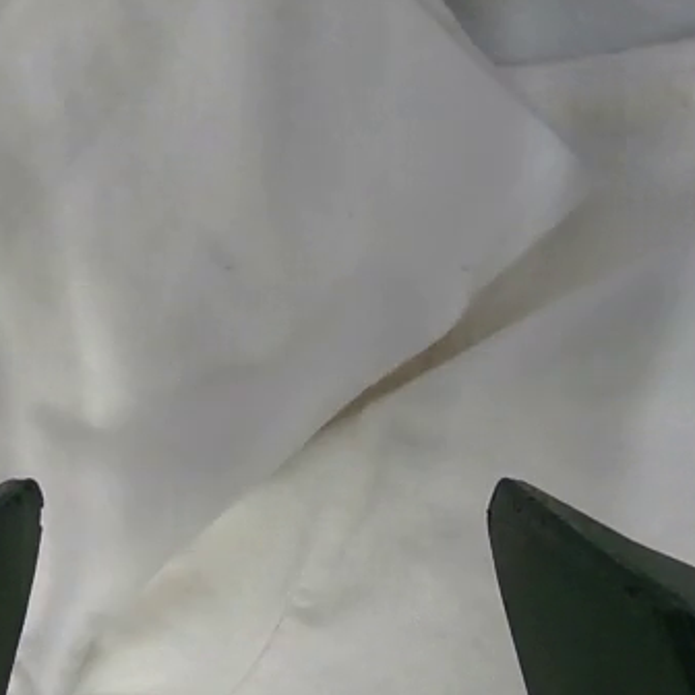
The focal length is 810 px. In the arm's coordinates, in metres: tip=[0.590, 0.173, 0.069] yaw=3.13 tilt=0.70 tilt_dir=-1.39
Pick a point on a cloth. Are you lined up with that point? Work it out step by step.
Cloth: pixel (214, 249)
Where the gripper would land if lowered straight down: (291, 444)
Offset right in the image: about -0.017 m
Offset up in the image: about 0.045 m
Image right, in the arm's axes = (cos(yaw), sin(yaw)) = (cos(3.13), sin(3.13)) = (-1.000, 0.012)
Image up, in the arm's axes = (-sin(yaw), cos(yaw)) = (-0.012, -1.000)
Move = offset right * image right + offset up * image up = -0.017 * (-1.000, 0.012) + 0.045 * (-0.012, -1.000) = (0.016, -0.045) m
Target = tip + move = (0.590, 0.173) + (0.016, -0.045) = (0.606, 0.128) m
Length of the move = sqrt(0.016^2 + (-0.045)^2) = 0.048 m
Lined up (within 0.02 m)? 0.048 >= 0.02, so no
